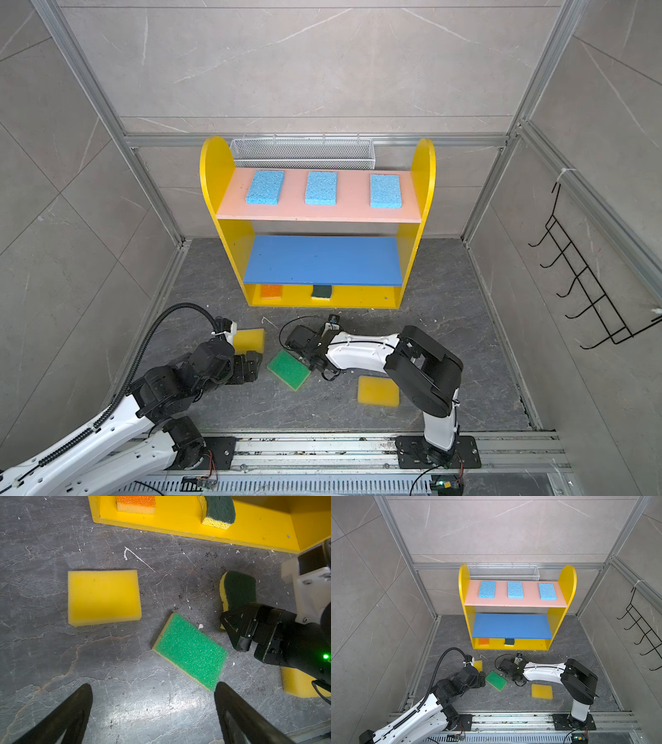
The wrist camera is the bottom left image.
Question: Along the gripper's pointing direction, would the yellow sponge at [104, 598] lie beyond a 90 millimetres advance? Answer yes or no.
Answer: Yes.

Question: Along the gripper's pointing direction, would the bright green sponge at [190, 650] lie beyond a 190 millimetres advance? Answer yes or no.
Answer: No.

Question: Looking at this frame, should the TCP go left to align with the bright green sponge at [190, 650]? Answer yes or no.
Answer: No.

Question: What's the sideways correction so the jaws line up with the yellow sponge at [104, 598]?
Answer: 7 centimetres to the left.

